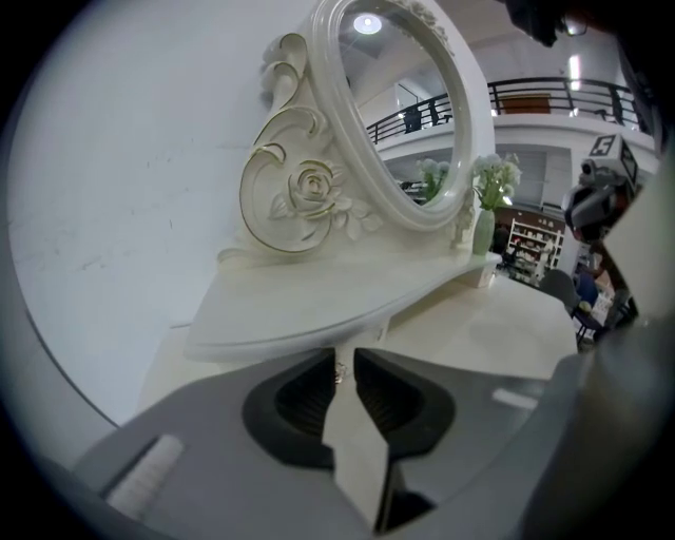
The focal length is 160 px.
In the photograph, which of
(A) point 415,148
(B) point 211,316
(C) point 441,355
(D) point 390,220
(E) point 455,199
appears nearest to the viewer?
(B) point 211,316

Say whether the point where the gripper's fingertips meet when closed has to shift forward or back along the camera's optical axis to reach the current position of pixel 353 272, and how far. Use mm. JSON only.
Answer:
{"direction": "forward", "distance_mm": 87}

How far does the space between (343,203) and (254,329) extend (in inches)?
7.46

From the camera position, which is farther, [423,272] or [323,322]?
[423,272]

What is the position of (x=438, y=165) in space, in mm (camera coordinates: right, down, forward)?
(350, -366, 451)

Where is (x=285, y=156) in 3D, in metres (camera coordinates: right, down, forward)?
(-0.061, -0.126, 0.153)

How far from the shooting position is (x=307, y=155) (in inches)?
6.48

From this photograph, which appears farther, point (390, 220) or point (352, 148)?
point (390, 220)

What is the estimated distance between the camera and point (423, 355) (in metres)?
0.180

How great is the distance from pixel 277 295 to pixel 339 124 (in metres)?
0.215

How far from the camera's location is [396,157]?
4110mm

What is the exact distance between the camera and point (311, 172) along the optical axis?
0.573ft

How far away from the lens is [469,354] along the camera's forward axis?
0.171 m

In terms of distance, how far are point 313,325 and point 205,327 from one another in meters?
0.075

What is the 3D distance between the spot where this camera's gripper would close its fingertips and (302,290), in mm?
64

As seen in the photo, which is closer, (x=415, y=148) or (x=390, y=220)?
(x=390, y=220)

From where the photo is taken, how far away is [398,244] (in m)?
0.303

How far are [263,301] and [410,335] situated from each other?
208mm

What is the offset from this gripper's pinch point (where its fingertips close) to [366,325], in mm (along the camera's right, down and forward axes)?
(12, -12, 2)

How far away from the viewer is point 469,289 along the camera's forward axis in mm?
379

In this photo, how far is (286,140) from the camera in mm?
146

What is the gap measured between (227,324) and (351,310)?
0.089 meters

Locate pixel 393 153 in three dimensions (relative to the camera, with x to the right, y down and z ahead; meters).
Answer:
(1.684, -3.539, 4.128)

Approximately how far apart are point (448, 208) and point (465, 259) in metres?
0.144

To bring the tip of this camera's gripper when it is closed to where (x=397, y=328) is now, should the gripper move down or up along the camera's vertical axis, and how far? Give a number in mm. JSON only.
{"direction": "down", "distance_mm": 41}

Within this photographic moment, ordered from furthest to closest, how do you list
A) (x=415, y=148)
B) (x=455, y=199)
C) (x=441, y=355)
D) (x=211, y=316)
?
(x=415, y=148), (x=455, y=199), (x=441, y=355), (x=211, y=316)

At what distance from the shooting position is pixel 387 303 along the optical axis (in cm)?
12.9
